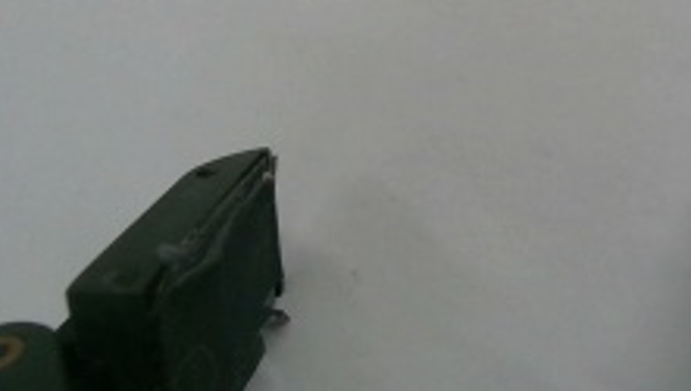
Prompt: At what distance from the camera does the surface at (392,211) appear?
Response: around 114 millimetres

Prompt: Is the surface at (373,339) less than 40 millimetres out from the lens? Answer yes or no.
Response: no

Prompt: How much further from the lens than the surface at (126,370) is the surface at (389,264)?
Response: around 42 millimetres

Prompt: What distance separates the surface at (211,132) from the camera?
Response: around 125 millimetres

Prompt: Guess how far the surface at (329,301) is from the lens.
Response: around 109 millimetres

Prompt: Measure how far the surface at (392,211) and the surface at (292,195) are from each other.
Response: around 17 millimetres

